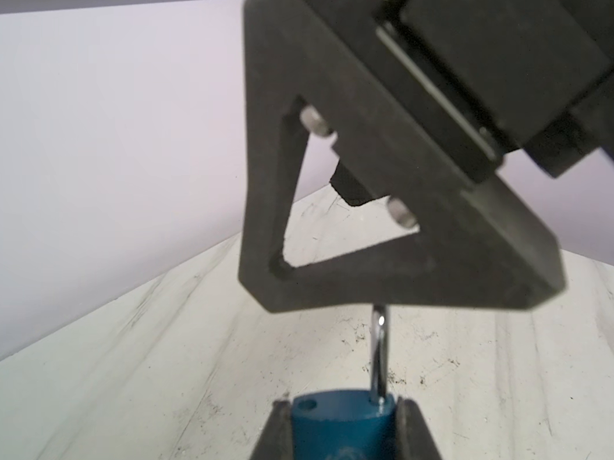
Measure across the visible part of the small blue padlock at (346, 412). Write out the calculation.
True size ≈ 2.4 cm
Edge pixels: (291, 415), (394, 410)
Size in pixels = √((394 − 291)² + (415 − 410)²) = 103 px
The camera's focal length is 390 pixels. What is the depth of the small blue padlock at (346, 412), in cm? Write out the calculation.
Distance from the camera = focal length × true size ÷ size in pixels = 390 × 2.4 ÷ 103 = 9.1 cm
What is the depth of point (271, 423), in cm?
8.4
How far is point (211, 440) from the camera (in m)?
0.377
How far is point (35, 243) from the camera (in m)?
0.498
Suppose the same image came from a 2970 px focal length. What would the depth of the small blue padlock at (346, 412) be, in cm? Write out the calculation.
Distance from the camera = focal length × true size ÷ size in pixels = 2970 × 2.4 ÷ 103 = 69.2 cm
